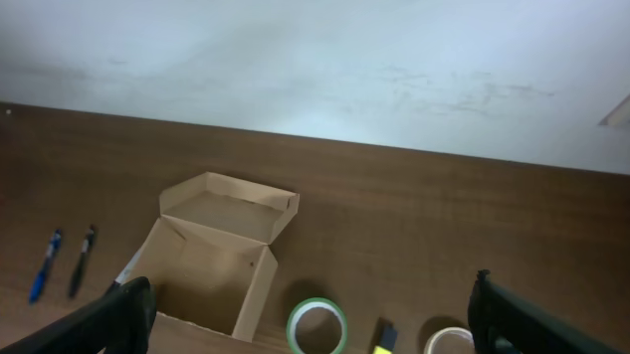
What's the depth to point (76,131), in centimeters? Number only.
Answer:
76.9
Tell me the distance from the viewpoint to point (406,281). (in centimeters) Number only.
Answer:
54.9
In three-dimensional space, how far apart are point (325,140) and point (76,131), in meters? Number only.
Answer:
0.605
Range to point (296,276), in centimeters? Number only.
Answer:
56.5
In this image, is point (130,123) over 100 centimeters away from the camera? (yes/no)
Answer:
No.
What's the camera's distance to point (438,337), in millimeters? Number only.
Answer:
498
